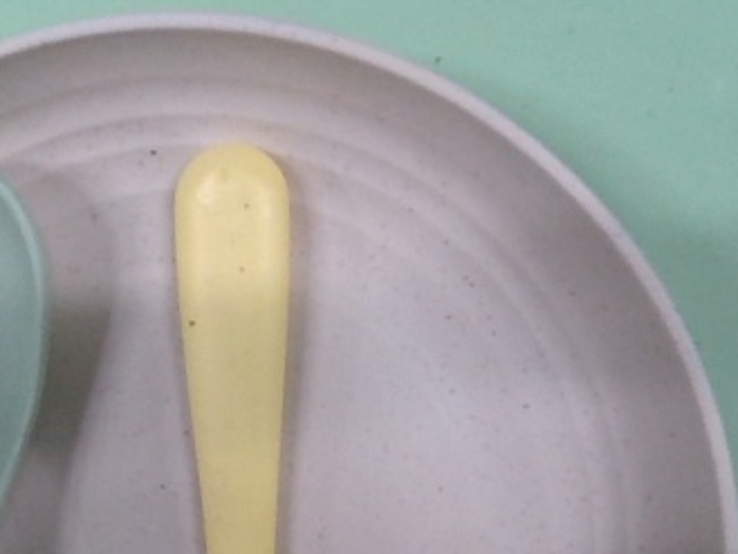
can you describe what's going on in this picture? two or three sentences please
a pale pinkish-grey plate with dark speckles sits on a green surface, with a yellow utensil handle lying on it. part of a pale green rounded object pokes in at the left edge. there's no food to be seen, and the photo is a bit blurry.
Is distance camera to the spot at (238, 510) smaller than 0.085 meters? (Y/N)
N
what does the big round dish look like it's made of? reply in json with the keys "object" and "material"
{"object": "round dish", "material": "speckled plastic or a plastic-like composite"}
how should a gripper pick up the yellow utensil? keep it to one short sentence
close the jaws gently on both sides of the handle and lift it straight up.
